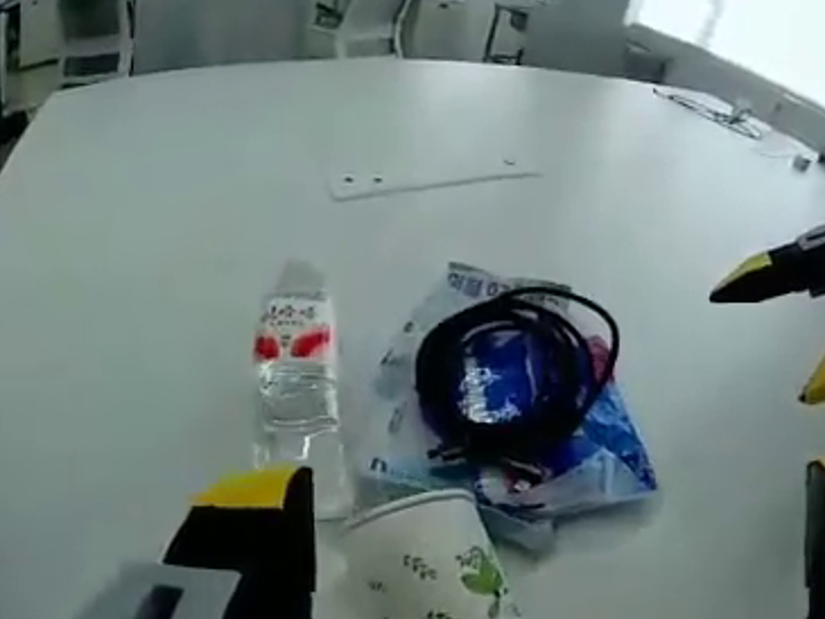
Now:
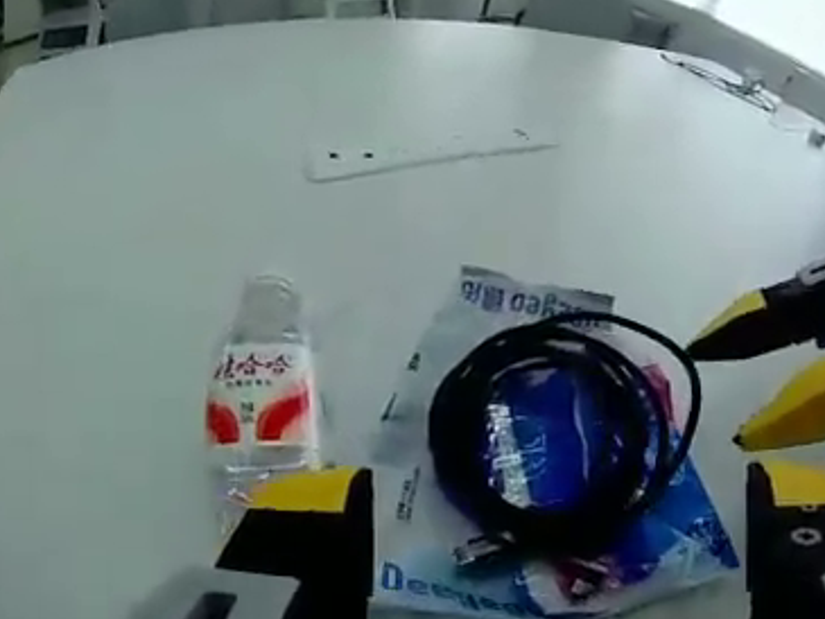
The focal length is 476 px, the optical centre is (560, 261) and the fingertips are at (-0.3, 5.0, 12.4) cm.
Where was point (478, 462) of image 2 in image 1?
[451, 392]
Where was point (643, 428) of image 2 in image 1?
[577, 371]
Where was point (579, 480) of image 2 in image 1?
[527, 406]
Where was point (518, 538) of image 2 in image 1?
[476, 444]
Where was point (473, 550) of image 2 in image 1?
[442, 451]
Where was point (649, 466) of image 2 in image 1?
[581, 399]
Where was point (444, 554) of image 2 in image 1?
[420, 455]
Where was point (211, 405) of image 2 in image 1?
[258, 338]
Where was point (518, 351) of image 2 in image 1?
[485, 317]
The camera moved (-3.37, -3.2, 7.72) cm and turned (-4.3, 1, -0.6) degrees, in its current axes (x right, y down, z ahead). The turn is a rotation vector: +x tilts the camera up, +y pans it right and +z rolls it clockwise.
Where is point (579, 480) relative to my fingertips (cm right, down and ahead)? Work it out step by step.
Same point in image 1: (527, 406)
Lens distortion: too large to triangulate
Depth by eye ≈ 19.7 cm
Right of the camera ≈ 0.9 cm
Down from the camera ≈ 9.8 cm
From the fingertips = (right, down, depth) − fingertips = (0.9, 9.8, 19.7) − (-0.3, 5.0, 12.4) = (1.2, 4.8, 7.3) cm
If I closed now, would that point be between the fingertips? no
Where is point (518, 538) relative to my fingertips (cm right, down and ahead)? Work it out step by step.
Same point in image 1: (476, 444)
Lens distortion: too large to triangulate
Depth by eye ≈ 16.9 cm
Right of the camera ≈ -1.7 cm
Down from the camera ≈ 11.2 cm
From the fingertips = (right, down, depth) − fingertips = (-1.7, 11.2, 16.9) − (-0.3, 5.0, 12.4) = (-1.4, 6.2, 4.5) cm
If I closed now, would that point be between the fingertips? no
